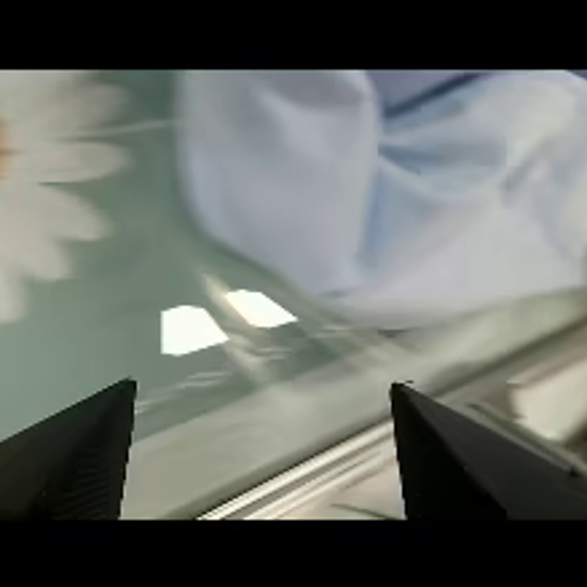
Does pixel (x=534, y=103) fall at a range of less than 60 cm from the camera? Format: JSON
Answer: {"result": true}
